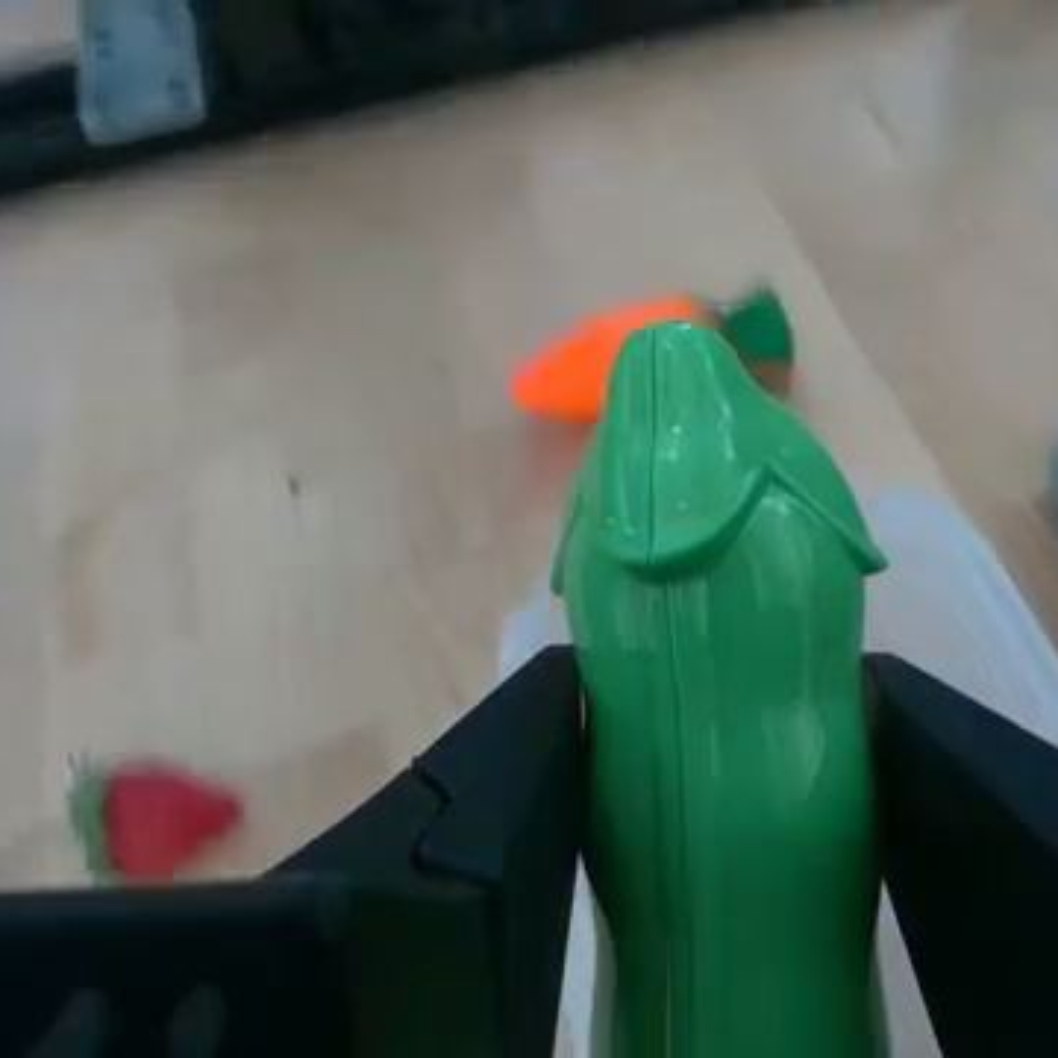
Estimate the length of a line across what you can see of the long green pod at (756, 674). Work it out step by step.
Actual size ≈ 2.6 cm
Edges: (580, 674), (862, 674)
Size in pixels = 862 − 580 = 282 px
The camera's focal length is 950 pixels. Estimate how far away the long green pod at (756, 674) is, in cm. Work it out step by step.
Depth = focal length × actual size ÷ size in pixels = 950 × 2.6 ÷ 282 = 8.8 cm
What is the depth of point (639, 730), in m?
0.085
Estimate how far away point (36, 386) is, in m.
0.334
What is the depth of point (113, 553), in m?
0.296
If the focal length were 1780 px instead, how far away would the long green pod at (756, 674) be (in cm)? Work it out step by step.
Depth = focal length × actual size ÷ size in pixels = 1780 × 2.6 ÷ 282 = 16.4 cm
